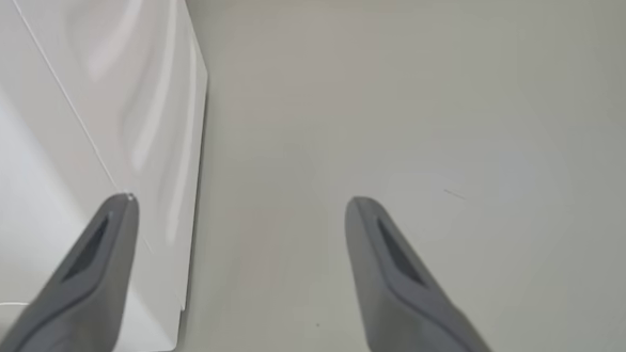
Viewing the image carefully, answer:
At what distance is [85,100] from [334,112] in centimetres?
38.1

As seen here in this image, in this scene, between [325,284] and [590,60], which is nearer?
[325,284]

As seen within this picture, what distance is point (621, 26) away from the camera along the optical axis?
2.308 feet

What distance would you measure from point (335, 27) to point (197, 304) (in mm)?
476

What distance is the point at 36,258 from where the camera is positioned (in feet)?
1.124

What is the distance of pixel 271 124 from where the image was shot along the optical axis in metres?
0.672

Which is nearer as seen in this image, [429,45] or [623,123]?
[623,123]

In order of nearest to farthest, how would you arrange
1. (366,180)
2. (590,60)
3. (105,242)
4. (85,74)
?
(105,242)
(85,74)
(366,180)
(590,60)

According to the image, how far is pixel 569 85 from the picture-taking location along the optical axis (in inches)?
25.34

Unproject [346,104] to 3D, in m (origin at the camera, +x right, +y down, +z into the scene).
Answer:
(0.042, -0.091, 0.678)

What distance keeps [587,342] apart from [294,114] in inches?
14.94

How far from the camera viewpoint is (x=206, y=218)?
58.2 cm

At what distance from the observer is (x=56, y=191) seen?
29.7cm

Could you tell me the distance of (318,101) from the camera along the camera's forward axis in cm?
68.9

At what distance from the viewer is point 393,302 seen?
0.090m

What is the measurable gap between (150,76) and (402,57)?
37.7 cm

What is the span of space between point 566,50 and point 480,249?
31.8 cm

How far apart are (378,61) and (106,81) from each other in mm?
440

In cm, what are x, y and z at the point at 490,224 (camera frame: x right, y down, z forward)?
(16.2, 4.3, 53.3)

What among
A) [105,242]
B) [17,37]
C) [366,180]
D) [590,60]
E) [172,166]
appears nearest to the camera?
[105,242]

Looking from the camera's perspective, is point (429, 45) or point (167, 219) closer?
point (167, 219)

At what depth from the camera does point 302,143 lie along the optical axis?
2.106 ft

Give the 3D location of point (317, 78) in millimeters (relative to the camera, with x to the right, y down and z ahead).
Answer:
(7, -132, 722)
